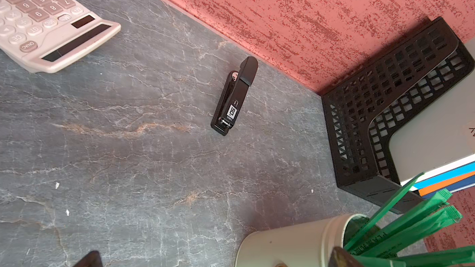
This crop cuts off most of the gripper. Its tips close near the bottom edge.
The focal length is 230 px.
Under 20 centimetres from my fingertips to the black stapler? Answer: no
